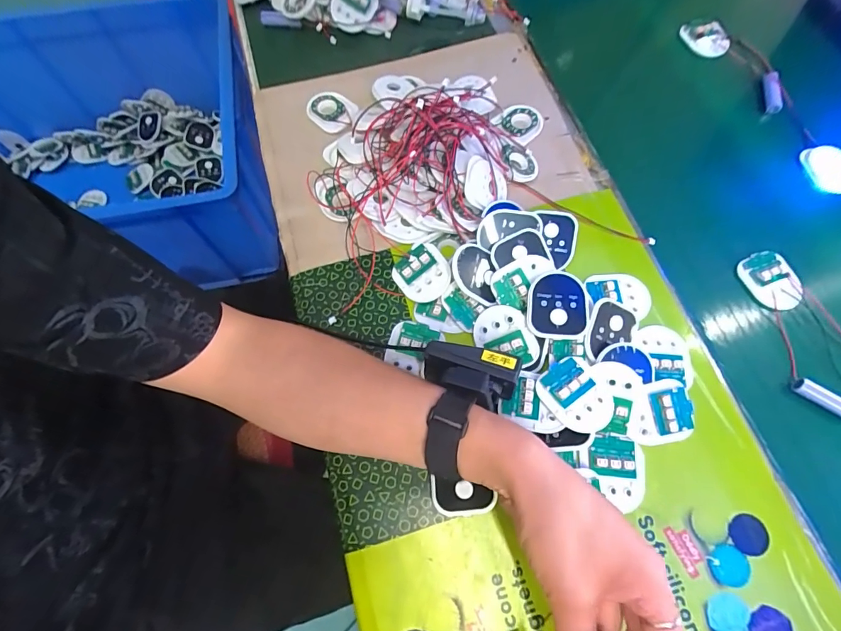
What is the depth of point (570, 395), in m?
0.319
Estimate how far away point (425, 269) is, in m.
0.383
